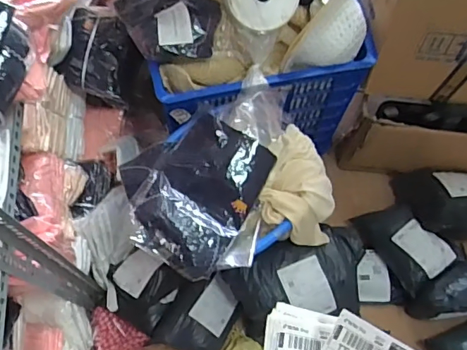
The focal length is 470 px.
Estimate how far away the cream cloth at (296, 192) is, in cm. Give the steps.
Edges: (309, 138), (290, 240)
Physical size ≈ 23.3 cm
Size in pixels = √((309 - 290)² + (240 - 138)²) = 104 px
Depth = focal length × physical size / size in pixels = 470 × 23.3 / 104 = 105.3 cm
